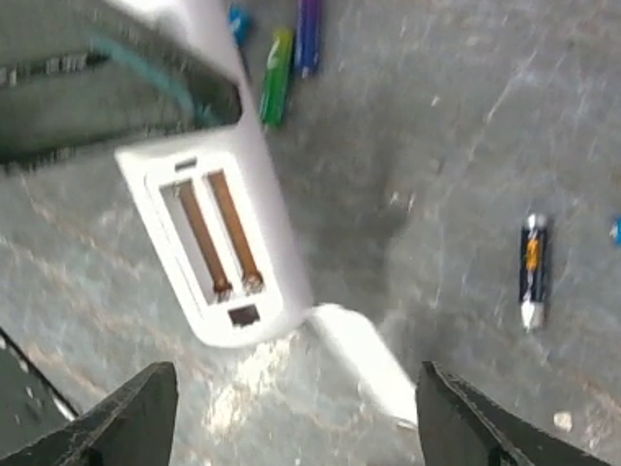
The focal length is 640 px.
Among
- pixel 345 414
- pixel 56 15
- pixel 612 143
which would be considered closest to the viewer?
pixel 56 15

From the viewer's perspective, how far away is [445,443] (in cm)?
11.6

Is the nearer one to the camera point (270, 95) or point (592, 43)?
point (592, 43)

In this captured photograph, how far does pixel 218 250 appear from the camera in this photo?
7.95 inches

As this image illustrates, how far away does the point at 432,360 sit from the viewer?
0.255 m

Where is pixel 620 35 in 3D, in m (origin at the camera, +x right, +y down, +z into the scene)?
(0.116, -0.074, 0.248)

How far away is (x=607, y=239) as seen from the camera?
240 millimetres

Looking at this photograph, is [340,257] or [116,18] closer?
[116,18]

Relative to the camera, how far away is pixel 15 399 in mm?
321

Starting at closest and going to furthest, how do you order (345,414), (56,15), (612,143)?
(56,15) < (612,143) < (345,414)

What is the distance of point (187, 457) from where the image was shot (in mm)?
286

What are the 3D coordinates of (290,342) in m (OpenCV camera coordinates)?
(-0.009, 0.048, 0.276)

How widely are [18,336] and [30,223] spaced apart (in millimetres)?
59

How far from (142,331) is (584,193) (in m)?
0.202

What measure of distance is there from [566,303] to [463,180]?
62 mm

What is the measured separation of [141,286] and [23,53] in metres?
0.157

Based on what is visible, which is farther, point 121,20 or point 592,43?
point 592,43

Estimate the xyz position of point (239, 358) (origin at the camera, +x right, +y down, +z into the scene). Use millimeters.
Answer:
(-32, 57, 284)

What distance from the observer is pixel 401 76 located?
0.900 feet

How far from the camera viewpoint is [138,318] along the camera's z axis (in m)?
0.304

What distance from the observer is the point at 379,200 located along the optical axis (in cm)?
27.1

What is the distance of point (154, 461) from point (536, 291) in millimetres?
165

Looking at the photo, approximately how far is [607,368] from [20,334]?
0.277 m
